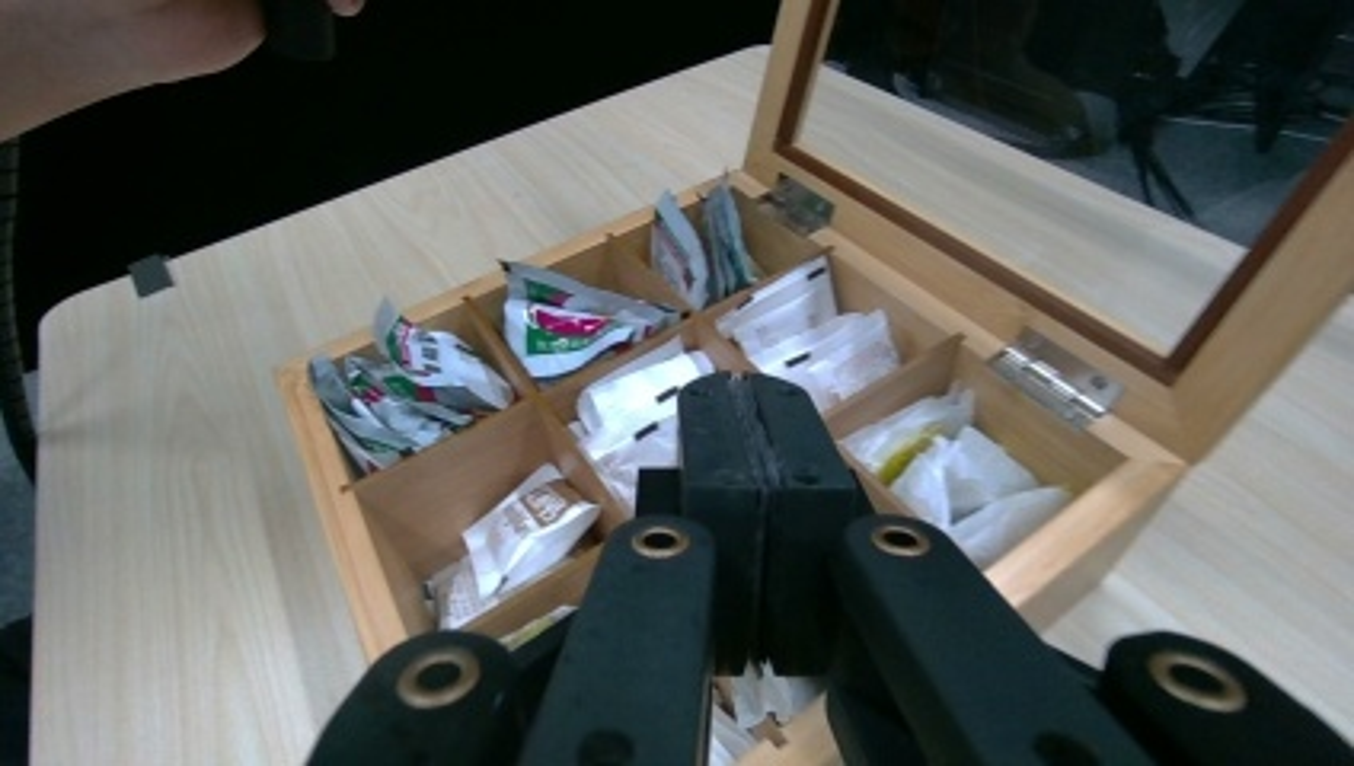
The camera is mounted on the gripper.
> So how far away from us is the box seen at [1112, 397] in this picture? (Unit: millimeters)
223 mm
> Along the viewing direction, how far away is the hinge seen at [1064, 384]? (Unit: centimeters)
23.3 cm
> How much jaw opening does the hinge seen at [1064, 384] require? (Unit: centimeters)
1.9 cm
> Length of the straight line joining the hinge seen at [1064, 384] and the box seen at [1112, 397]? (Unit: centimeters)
1.5 cm
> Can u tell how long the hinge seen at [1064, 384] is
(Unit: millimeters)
38 mm
